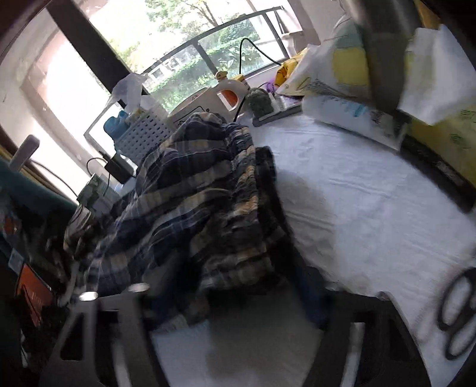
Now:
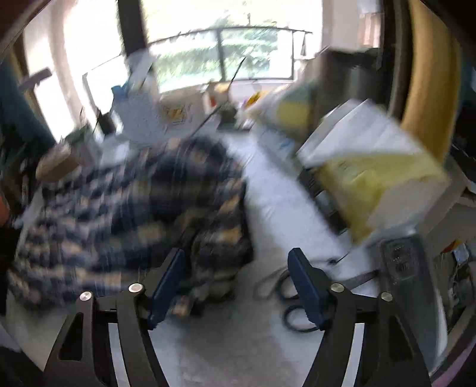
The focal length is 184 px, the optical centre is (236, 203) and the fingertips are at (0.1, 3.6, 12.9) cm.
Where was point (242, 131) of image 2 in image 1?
[287, 113]
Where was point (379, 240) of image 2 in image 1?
out of view
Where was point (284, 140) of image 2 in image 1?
[353, 105]
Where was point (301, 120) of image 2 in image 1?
[362, 73]
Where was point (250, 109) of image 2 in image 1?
[288, 84]
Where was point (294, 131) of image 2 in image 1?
[358, 91]
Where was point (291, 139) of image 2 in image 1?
[361, 103]
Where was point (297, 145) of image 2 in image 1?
[371, 108]
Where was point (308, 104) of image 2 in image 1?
[363, 49]
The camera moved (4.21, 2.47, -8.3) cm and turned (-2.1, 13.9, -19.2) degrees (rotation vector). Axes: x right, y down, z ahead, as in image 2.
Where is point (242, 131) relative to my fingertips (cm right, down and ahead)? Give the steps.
In image 1: (287, 113)
Lens distortion: too large to triangulate
Estimated depth ≈ 32.6 cm
Right of the camera ≈ 1.1 cm
Down from the camera ≈ -13.6 cm
Offset = (right, down, depth) - fingertips = (1.1, -13.6, 32.6) - (0.1, 3.6, 12.9) = (1.0, -17.2, 19.7) cm
Between the fingers? no
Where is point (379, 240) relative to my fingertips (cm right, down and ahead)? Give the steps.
In image 1: out of view, so can't triangulate
Estimated depth ≈ 13.8 cm
Right of the camera ≈ 14.2 cm
Down from the camera ≈ 3.6 cm
Offset = (right, down, depth) - fingertips = (14.2, 3.6, 13.8) - (0.1, 3.6, 12.9) = (14.1, 0.0, 0.9) cm
Between the fingers? no
